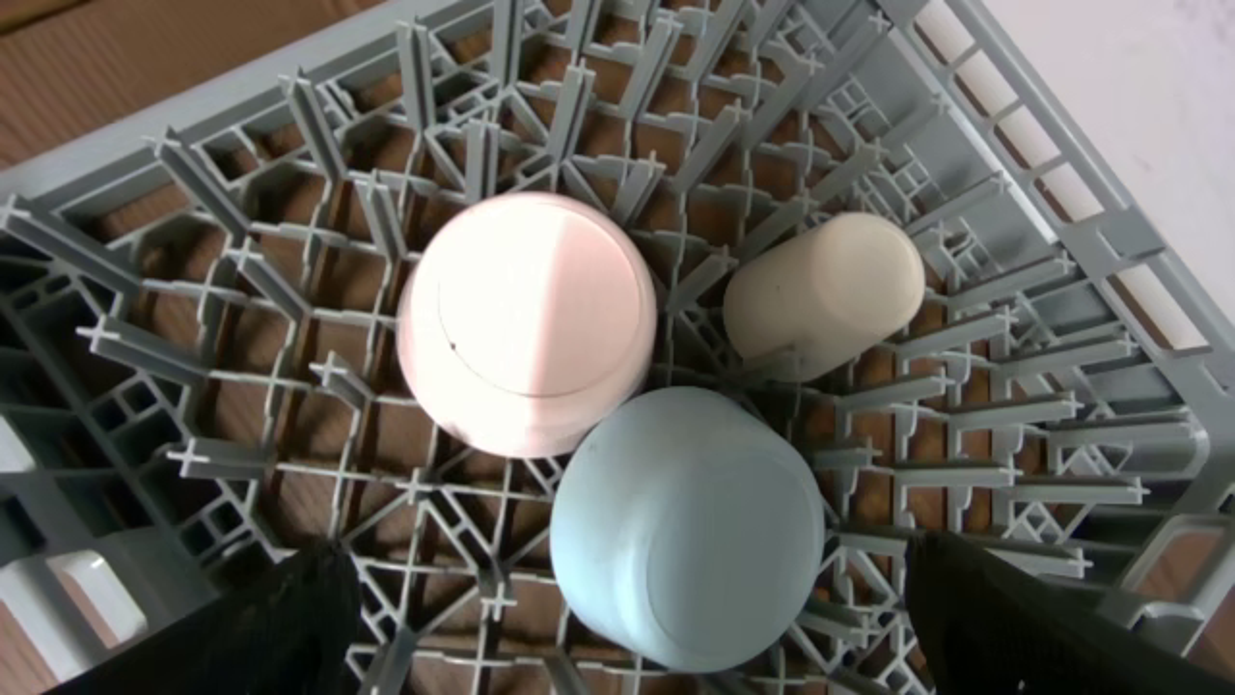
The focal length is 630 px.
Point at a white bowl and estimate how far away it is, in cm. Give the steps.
Position in the image: (525, 319)
Edge pixels: (430, 416), (618, 228)
Size in pixels = √((618 - 430)² + (416 - 228)²) = 266 px
Real size ≈ 11.2 cm
Distance = focal length · real size / size in pixels = 630 · 11.2 / 266 = 26.5 cm
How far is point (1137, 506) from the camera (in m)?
0.37
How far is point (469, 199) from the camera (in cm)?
33.0
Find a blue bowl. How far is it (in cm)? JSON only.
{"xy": [689, 522], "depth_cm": 23.5}
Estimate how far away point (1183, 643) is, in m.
0.29
